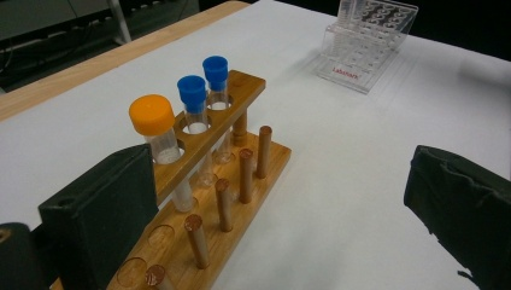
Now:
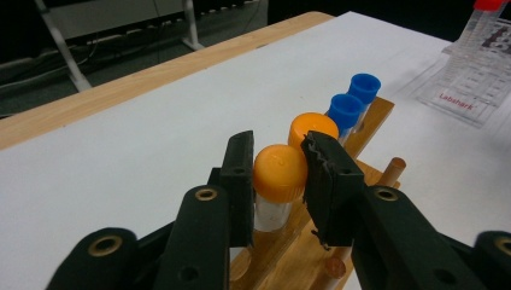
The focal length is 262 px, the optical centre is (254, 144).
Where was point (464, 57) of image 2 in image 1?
[346, 34]
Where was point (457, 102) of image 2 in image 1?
[346, 73]
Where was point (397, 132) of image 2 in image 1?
[297, 106]
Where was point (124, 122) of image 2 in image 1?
[26, 131]
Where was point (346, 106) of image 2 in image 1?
[190, 85]
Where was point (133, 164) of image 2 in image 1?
[37, 171]
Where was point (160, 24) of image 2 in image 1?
[87, 24]
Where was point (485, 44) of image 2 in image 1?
[362, 21]
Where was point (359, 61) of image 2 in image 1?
[269, 44]
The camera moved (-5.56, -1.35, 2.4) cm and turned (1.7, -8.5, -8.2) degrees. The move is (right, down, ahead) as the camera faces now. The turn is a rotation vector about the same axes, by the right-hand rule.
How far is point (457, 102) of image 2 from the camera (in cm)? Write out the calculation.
Same point in image 1: (346, 73)
Lens distortion: small
Without the rotation = (346, 73) rotated by (-1.7, 8.5, 8.2) degrees = (401, 94)
Disparity in x = 401 − 457 = -56 px
Pixels from centre = 401 − 254 = 147 px
Depth = (focal length × move right − pixels from centre × move ahead) / disparity = (262 × (-5.56) − 147 × 2.4) / (-56) = (-1456.72 − 352.8) / (-56) = -1809.52 / (-56) = 32.3 cm
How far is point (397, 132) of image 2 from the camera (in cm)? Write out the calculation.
Same point in image 1: (297, 106)
Lens distortion: small
Without the rotation = (297, 106) rotated by (-1.7, 8.5, 8.2) degrees = (343, 122)
Disparity in x = 343 − 397 = -54 px
Pixels from centre = 343 − 254 = 89 px
Depth = (focal length × move right − pixels from centre × move ahead) / disparity = (262 × (-5.56) − 89 × 2.4) / (-54) = (-1456.72 − 213.6) / (-54) = -1670.32 / (-54) = 30.9 cm
